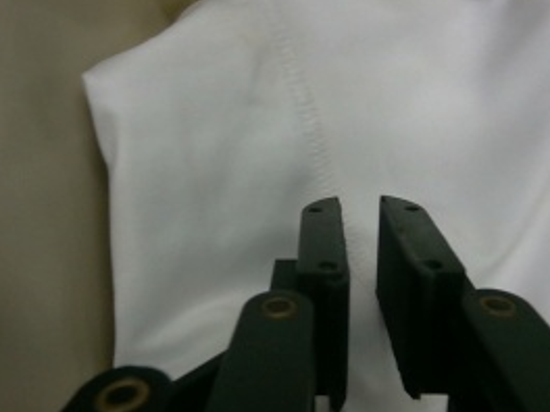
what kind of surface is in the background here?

a plain tan or beige surface

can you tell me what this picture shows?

a robot gripper with two fingers is held over a piece of white fabric with a stitched seam.

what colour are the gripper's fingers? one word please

black

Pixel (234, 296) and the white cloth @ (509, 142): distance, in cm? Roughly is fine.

10 centimeters.

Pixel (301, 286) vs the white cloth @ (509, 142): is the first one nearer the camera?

Yes.

